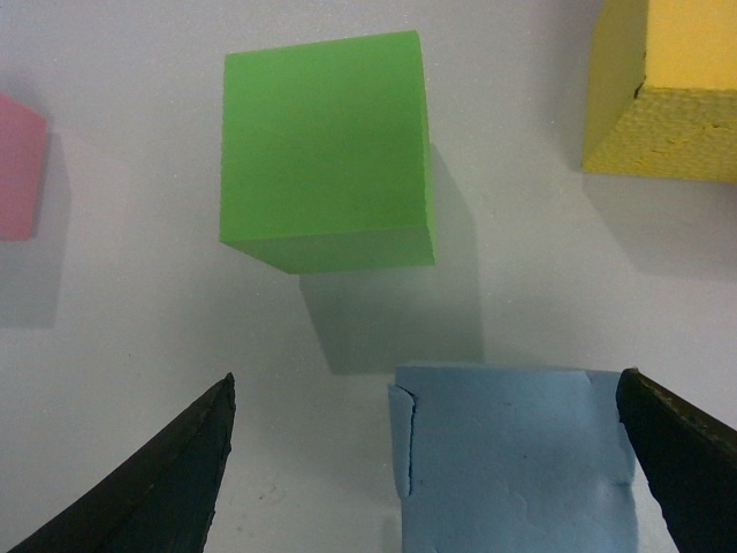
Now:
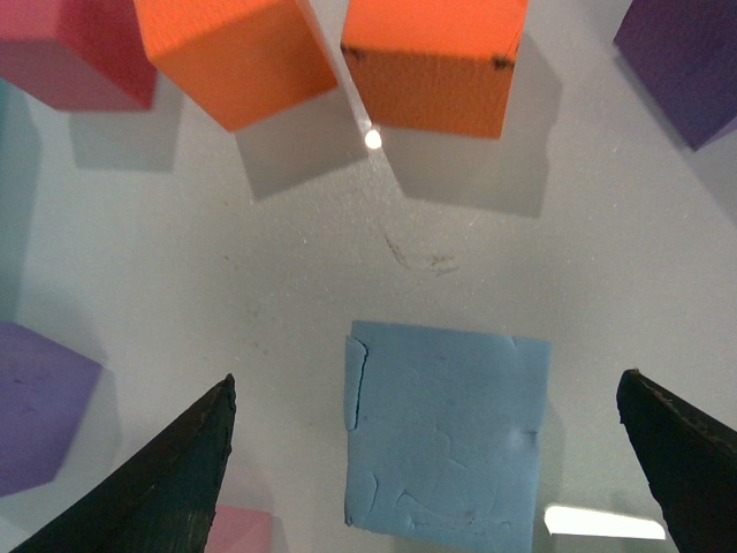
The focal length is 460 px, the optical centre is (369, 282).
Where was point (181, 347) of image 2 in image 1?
out of view
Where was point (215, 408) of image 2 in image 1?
on the gripper
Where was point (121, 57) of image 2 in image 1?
out of view
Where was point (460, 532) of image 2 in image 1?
out of view
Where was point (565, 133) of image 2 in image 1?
out of view
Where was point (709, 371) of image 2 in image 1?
out of view
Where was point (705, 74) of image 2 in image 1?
out of view
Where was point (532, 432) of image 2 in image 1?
moved
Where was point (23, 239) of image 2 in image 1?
out of view
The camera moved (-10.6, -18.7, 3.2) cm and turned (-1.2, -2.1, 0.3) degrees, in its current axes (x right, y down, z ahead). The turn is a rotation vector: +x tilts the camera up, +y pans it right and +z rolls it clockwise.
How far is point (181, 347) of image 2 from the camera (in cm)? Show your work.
In image 1: out of view, so can't triangulate
Depth ≈ 22.6 cm
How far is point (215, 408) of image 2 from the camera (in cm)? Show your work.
In image 1: it moves with the camera, so can't triangulate
Depth ≈ 8.9 cm
